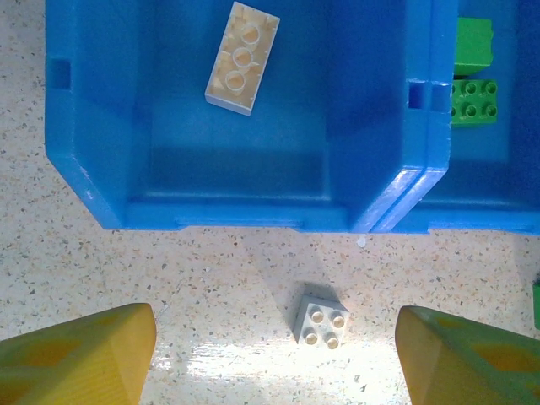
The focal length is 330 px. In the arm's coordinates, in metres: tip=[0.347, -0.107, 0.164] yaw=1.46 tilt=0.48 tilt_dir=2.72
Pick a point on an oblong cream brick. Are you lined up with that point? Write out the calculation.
Oblong cream brick: pixel (243, 56)
Going straight down, the gripper lands at: (243, 244)
Error right in the image ≈ -0.002 m
Error up in the image ≈ 0.128 m
Image right, in the arm's axes = (cos(yaw), sin(yaw)) = (cos(1.46), sin(1.46)) = (0.111, 0.994)
Image up, in the arm's axes = (-sin(yaw), cos(yaw)) = (-0.994, 0.111)
Move = error right * image right + error up * image up = -0.002 * (0.111, 0.994) + 0.128 * (-0.994, 0.111) = (-0.127, 0.012) m
Goal = tip + move = (0.347, -0.107) + (-0.127, 0.012) = (0.220, -0.095) m
Distance to move = sqrt((-0.127)^2 + 0.012^2) = 0.128 m
Lined up (within 0.02 m)? 0.128 >= 0.02, so no
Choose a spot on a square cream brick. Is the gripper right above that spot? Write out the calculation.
Square cream brick: pixel (321, 325)
Going straight down, the gripper lands at: (243, 244)
Error right in the image ≈ 0.054 m
Error up in the image ≈ -0.055 m
Image right, in the arm's axes = (cos(yaw), sin(yaw)) = (cos(1.46), sin(1.46)) = (0.111, 0.994)
Image up, in the arm's axes = (-sin(yaw), cos(yaw)) = (-0.994, 0.111)
Move = error right * image right + error up * image up = 0.054 * (0.111, 0.994) + (-0.055) * (-0.994, 0.111) = (0.061, 0.048) m
Goal = tip + move = (0.347, -0.107) + (0.061, 0.048) = (0.408, -0.059) m
Distance to move = sqrt(0.061^2 + 0.048^2) = 0.078 m
Lined up (within 0.02 m)? 0.078 >= 0.02, so no
